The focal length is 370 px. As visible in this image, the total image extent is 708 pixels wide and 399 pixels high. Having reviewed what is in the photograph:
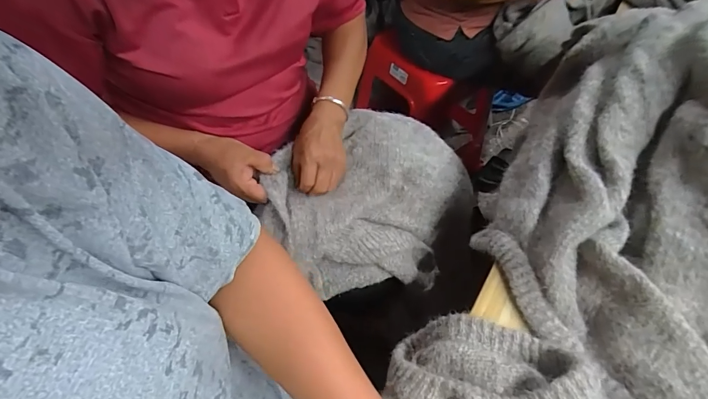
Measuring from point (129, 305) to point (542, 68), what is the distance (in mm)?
978

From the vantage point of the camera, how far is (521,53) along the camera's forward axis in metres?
0.871

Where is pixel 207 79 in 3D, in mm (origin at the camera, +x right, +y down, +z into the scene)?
(-174, -142, 446)

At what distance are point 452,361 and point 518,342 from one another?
0.241 ft

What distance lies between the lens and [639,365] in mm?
343

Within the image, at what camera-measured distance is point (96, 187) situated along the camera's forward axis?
196mm

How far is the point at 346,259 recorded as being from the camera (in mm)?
526

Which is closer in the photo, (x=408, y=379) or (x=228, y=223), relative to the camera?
(x=228, y=223)

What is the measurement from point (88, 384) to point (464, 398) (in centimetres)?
28.3

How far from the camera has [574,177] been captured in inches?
17.43

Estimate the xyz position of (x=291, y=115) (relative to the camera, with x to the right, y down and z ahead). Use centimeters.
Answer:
(-10.1, -13.8, 61.2)

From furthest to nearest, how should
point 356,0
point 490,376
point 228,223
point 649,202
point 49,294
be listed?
1. point 356,0
2. point 649,202
3. point 490,376
4. point 228,223
5. point 49,294

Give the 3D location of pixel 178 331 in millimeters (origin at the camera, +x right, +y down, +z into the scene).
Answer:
(-110, 82, 234)

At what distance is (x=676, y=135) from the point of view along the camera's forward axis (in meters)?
0.437

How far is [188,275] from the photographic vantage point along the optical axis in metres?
0.278

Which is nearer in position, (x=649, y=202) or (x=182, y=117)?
(x=649, y=202)

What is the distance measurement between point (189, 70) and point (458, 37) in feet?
2.366

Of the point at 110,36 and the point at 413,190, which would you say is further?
the point at 413,190

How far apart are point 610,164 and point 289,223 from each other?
0.395m

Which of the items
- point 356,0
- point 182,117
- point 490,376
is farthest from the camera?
point 356,0

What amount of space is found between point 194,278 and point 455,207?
433mm

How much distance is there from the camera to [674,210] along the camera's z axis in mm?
411

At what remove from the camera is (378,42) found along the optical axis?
1.088 meters
